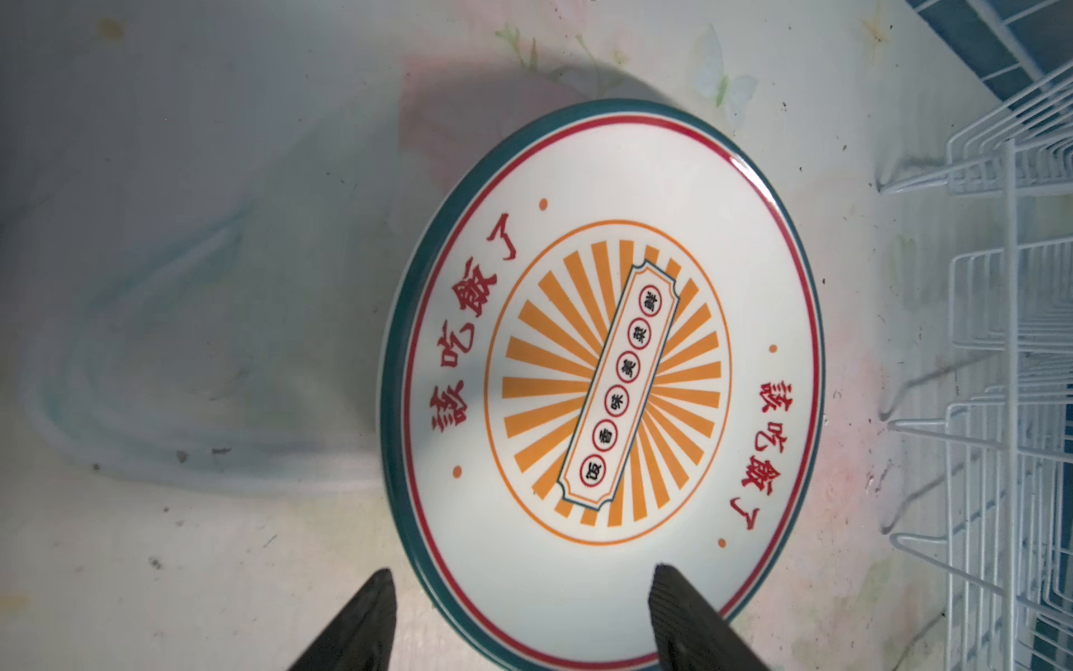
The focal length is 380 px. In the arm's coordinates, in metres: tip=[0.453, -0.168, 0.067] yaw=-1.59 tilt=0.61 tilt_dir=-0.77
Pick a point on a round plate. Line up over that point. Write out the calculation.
Round plate: pixel (601, 373)
Going straight down, the gripper lands at: (479, 515)
Error right in the image ≈ 0.057 m
Error up in the image ≈ 0.042 m
Image right, in the arm's axes = (cos(yaw), sin(yaw)) = (cos(-1.59), sin(-1.59)) = (-0.019, -1.000)
Image up, in the arm's axes = (-sin(yaw), cos(yaw)) = (1.000, -0.019)
Move = error right × image right + error up × image up = 0.057 × (-0.019, -1.000) + 0.042 × (1.000, -0.019) = (0.041, -0.058) m
Goal = tip + move = (0.453, -0.168) + (0.041, -0.058) = (0.494, -0.226) m
Distance to move = √(0.041² + (-0.058)²) = 0.071 m
Lined up already (within 0.02 m)? 0.071 ≥ 0.02, so no
